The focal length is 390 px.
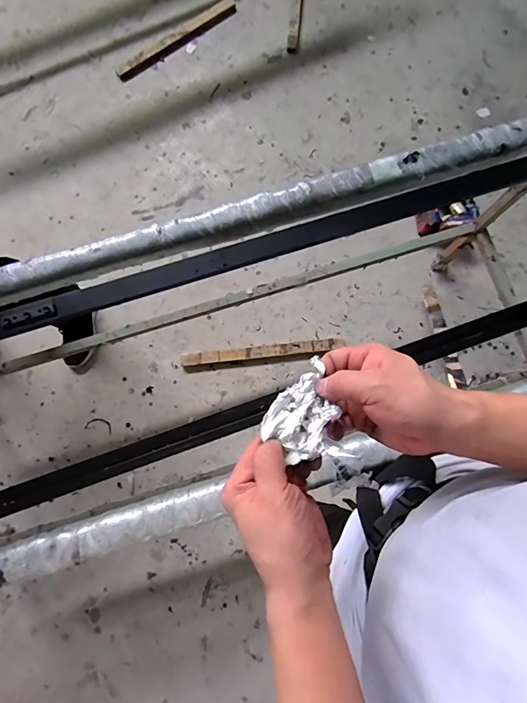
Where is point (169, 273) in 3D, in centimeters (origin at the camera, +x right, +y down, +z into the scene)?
(-16.2, -13.5, 67.9)

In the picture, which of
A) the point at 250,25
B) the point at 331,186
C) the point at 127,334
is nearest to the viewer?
the point at 331,186

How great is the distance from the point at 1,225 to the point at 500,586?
73.03 inches

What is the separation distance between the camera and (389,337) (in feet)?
4.744

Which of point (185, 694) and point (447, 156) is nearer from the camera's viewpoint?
point (447, 156)

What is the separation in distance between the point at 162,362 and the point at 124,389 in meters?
0.170

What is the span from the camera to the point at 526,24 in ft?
5.455

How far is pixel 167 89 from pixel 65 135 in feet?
1.538

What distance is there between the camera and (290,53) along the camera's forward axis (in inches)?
66.93

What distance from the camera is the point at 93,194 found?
1.575 meters

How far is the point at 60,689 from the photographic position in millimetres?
1270

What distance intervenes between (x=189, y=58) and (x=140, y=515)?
1.905m

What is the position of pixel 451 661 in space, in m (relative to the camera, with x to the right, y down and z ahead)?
(0.119, 0.197, 0.249)

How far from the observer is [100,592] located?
1.308 meters

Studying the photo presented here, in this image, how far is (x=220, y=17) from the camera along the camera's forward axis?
1.764m

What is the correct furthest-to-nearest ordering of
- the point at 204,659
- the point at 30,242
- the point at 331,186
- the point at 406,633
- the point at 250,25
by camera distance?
the point at 250,25
the point at 30,242
the point at 204,659
the point at 331,186
the point at 406,633

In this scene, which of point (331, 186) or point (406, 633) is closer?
point (406, 633)

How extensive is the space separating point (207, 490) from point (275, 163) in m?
1.374

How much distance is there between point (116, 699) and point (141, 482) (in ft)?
2.170

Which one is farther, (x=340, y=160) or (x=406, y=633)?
(x=340, y=160)

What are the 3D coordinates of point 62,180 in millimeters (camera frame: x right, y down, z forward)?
(-808, -685, 1577)

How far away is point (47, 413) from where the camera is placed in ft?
4.623

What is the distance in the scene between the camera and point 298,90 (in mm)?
1642
